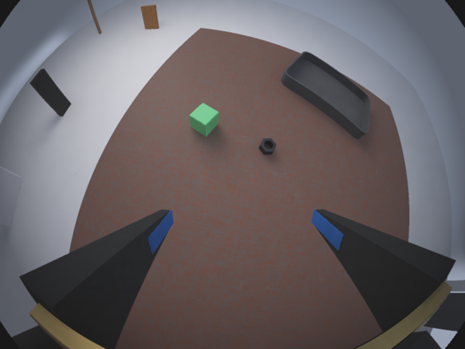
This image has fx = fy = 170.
1. How far should I advance the hand so its fingertips are level with the nut? Measure in m.
0.20 m
2. find the forward offset of the cube from the fingertips along the tool axis
Measure in m.
0.17 m
3. Would a 0.56 m advance of the TCP along its approach vector fall short of the surface at <168, 59>? Return a boolean.
false
4. how much further does the gripper need to advance to be level with the surface at <342, 130>
Measure in m.
0.25 m
5. Going by the picture from the wrist, should the gripper shift up or shift down to point at the cube?
up
